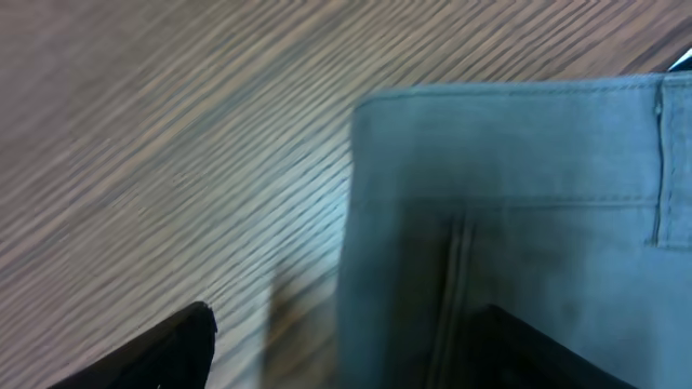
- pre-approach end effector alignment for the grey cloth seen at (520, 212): right: 0.058 meters / up: 0.018 meters
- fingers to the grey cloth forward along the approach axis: 0.029 meters
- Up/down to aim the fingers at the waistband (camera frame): up
